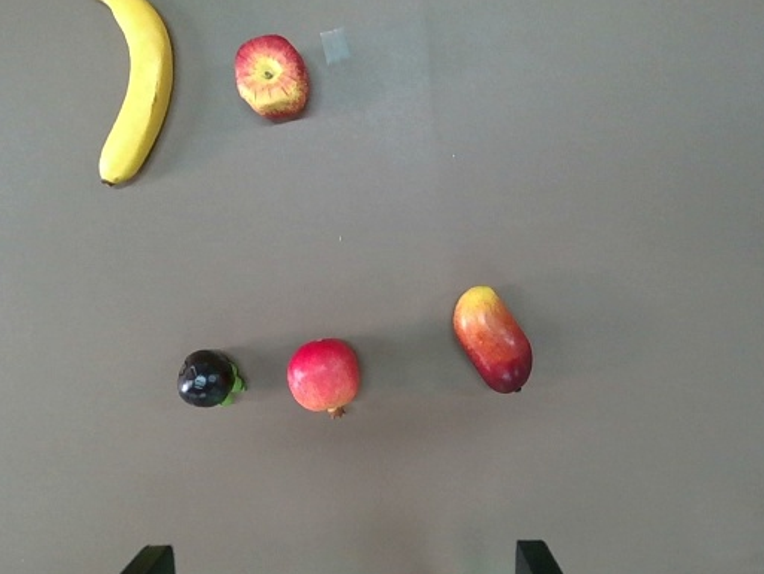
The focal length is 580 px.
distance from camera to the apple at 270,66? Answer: Roughly 52.6 cm.
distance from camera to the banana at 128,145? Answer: Roughly 57.2 cm.
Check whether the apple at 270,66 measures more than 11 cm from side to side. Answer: no
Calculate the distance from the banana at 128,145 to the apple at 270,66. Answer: Around 16.7 cm.
